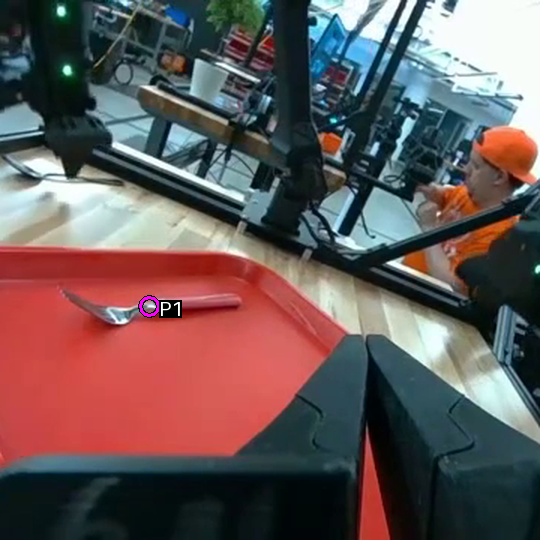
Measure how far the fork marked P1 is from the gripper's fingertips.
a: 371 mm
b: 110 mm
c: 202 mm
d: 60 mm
a
